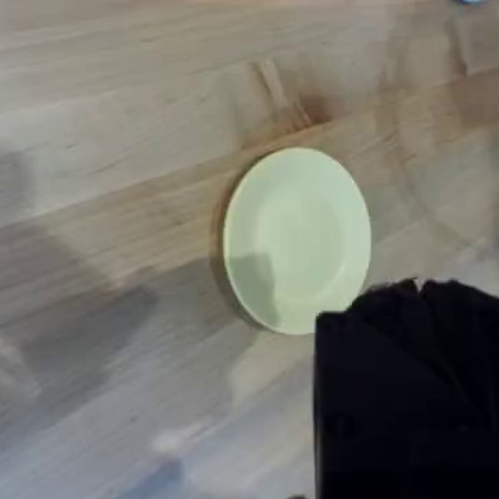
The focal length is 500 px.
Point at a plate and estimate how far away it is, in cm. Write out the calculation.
Position in the image: (297, 240)
Edges: (297, 149), (297, 333)
Span in pixels = 333 − 149 = 184 px
Actual span ≈ 11.4 cm
Distance = focal length × actual span / span in pixels = 500 × 11.4 / 184 = 31.0 cm
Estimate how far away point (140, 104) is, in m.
0.25
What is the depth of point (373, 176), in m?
0.36
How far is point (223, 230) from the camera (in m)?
0.29
